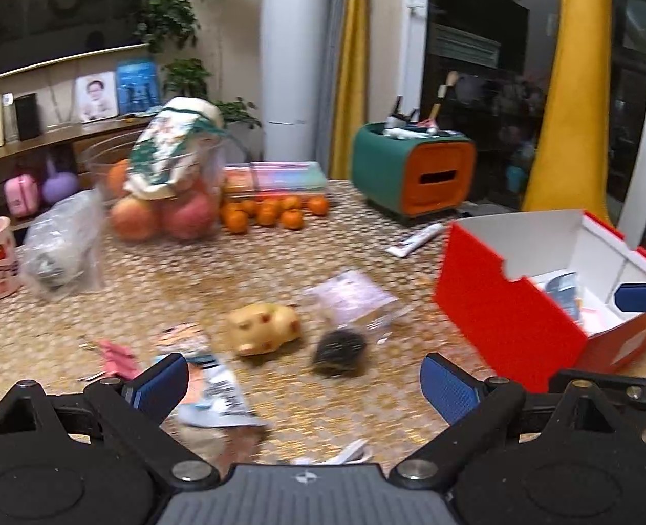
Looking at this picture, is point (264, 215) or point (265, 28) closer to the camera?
point (264, 215)

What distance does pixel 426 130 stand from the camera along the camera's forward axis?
0.66 meters

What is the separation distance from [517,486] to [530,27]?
2781 millimetres

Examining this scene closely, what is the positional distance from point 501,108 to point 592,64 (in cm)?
184.0

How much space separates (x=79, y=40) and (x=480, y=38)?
205.3 centimetres

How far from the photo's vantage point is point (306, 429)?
293 mm

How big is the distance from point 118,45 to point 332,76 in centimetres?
101.7

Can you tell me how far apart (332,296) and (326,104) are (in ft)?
4.77

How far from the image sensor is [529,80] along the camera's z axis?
211.0 centimetres

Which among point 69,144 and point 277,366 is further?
point 69,144

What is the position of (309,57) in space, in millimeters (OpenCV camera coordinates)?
(-52, -915, 1537)

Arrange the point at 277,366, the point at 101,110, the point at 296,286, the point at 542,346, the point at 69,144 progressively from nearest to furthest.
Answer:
the point at 542,346 → the point at 277,366 → the point at 296,286 → the point at 69,144 → the point at 101,110

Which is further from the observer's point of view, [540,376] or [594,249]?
[594,249]

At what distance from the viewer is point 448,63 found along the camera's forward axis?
1728 mm

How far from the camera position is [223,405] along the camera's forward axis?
279 millimetres

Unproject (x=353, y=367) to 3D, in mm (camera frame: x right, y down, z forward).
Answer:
(28, 95, 339)

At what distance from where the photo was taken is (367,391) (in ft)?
1.09

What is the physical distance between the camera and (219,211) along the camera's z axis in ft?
1.97

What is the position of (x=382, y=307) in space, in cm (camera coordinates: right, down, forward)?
(6.0, 4.5, 38.2)

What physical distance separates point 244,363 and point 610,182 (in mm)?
1645

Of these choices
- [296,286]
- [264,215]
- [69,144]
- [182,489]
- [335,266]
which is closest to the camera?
[182,489]

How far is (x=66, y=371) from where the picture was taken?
31.4 centimetres

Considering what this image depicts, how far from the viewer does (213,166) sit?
0.55 m
